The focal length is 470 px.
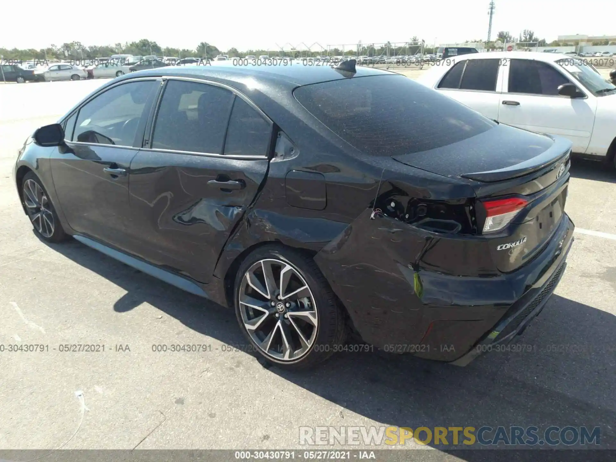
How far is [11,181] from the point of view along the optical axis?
7262 mm

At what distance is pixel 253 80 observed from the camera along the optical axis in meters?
2.88

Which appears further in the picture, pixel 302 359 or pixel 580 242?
pixel 580 242

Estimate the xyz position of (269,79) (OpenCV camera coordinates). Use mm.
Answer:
(-235, -914, 2861)

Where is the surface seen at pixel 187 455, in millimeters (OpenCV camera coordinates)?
(-584, 1091, 2303)

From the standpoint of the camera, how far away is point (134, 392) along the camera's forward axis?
108 inches

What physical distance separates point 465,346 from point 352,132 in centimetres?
122

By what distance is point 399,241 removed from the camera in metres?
2.22

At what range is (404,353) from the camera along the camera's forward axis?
243 cm

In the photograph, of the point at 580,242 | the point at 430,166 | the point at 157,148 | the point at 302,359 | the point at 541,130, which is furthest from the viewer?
the point at 541,130

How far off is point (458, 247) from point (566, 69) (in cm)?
587

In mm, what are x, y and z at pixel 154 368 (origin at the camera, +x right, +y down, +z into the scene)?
(-948, 851, 2932)

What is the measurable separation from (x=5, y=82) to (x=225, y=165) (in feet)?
135

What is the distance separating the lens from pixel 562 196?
285 centimetres

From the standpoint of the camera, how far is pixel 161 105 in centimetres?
331

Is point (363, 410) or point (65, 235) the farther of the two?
point (65, 235)

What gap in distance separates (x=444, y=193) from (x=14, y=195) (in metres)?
6.48

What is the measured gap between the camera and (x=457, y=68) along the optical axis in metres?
7.54

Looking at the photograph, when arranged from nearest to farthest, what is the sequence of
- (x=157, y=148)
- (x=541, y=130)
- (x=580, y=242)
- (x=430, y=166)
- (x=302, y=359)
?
1. (x=430, y=166)
2. (x=302, y=359)
3. (x=157, y=148)
4. (x=580, y=242)
5. (x=541, y=130)

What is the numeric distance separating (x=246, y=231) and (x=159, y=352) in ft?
3.45

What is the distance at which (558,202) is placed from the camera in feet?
9.07

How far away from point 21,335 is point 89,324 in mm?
455

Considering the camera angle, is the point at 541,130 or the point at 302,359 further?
the point at 541,130
